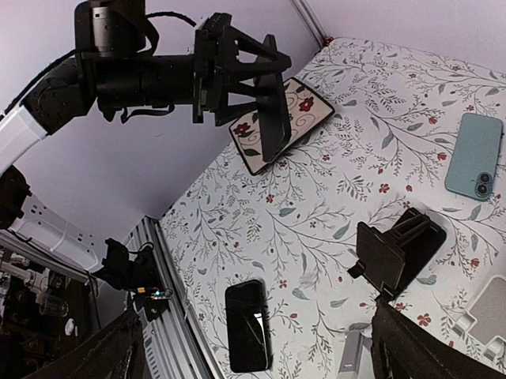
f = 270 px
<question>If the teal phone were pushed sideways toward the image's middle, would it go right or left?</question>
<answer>left</answer>
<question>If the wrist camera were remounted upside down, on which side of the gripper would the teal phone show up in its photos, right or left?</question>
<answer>left</answer>
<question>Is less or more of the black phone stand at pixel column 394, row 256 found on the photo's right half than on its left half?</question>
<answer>more</answer>
